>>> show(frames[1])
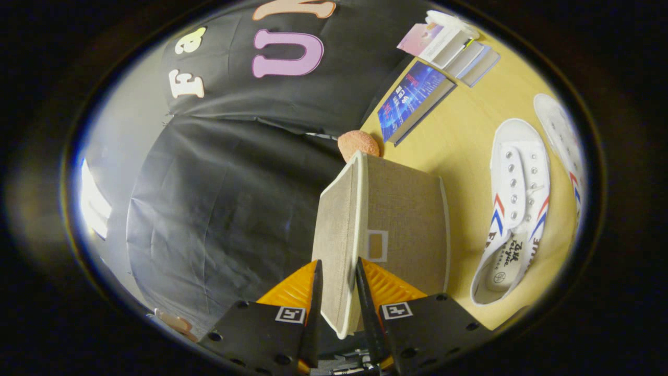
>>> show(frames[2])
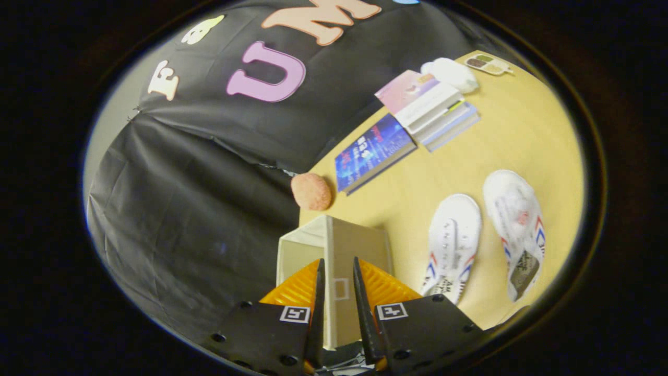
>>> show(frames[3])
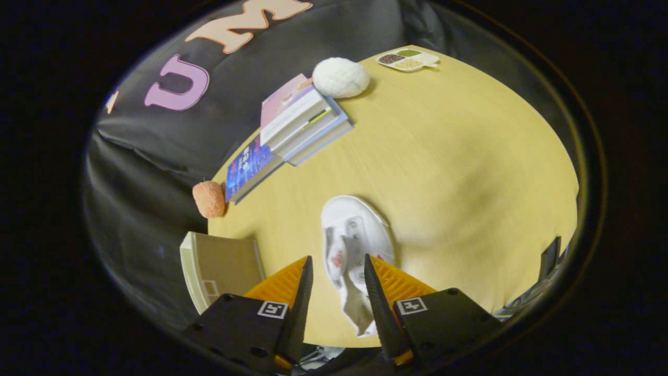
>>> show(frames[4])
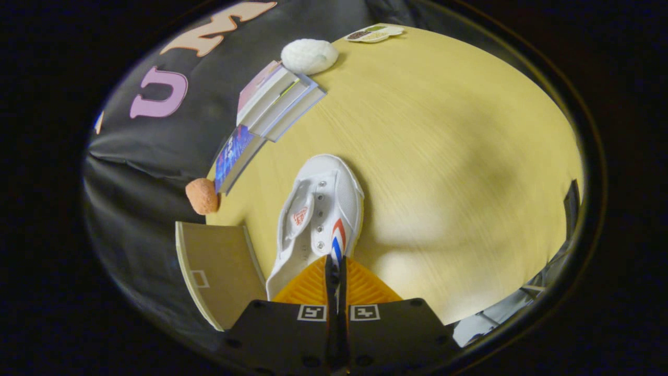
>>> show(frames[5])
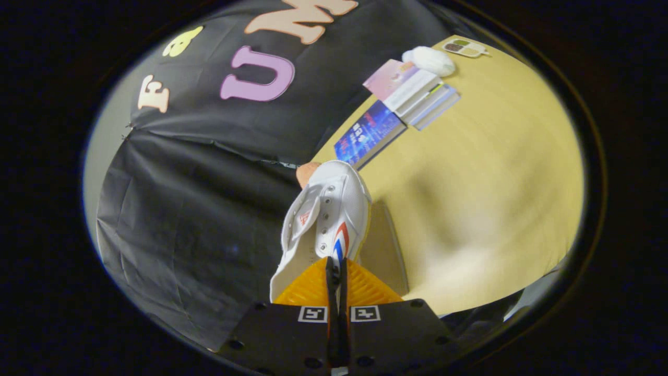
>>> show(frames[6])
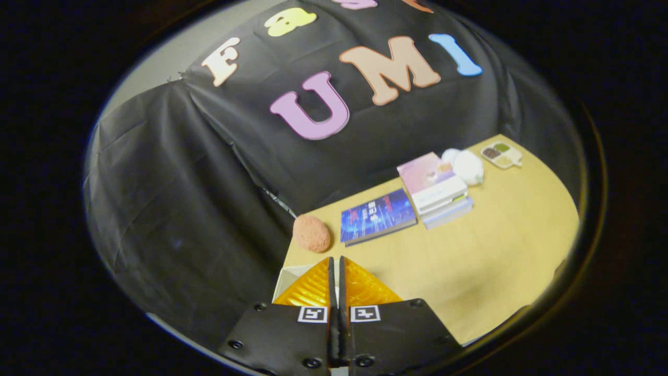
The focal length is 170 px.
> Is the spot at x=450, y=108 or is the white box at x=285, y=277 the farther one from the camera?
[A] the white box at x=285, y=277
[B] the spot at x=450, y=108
[B]
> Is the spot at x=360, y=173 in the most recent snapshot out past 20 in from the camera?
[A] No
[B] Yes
[B]
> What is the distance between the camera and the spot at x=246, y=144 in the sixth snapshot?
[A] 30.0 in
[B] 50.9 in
[A]
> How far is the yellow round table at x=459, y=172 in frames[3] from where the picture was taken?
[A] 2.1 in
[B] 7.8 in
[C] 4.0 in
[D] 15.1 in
[B]
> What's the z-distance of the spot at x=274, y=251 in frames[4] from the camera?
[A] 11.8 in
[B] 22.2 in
[A]
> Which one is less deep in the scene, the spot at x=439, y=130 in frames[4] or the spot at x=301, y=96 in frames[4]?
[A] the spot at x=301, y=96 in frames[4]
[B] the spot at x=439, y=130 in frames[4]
[B]
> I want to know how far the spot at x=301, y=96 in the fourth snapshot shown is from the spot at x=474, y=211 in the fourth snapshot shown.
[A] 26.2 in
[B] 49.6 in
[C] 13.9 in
[C]
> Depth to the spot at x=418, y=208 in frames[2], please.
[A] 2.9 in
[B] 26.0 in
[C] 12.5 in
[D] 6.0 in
[C]
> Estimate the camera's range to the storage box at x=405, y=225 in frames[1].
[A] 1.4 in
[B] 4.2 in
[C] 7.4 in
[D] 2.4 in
[C]
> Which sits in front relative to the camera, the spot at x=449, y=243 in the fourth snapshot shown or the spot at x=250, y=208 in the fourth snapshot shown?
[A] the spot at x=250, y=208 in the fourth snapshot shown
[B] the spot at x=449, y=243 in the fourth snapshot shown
[B]
